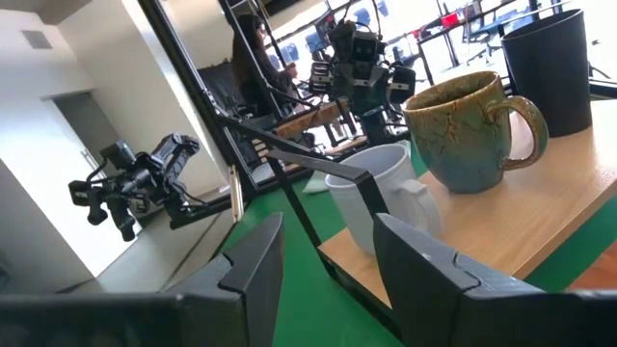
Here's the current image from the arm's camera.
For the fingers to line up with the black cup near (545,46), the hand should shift 24.8cm right.
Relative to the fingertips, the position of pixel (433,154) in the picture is higher.
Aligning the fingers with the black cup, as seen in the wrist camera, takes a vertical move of 6.8cm up.
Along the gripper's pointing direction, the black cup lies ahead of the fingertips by 27.0cm.
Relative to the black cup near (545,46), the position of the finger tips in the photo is lower.
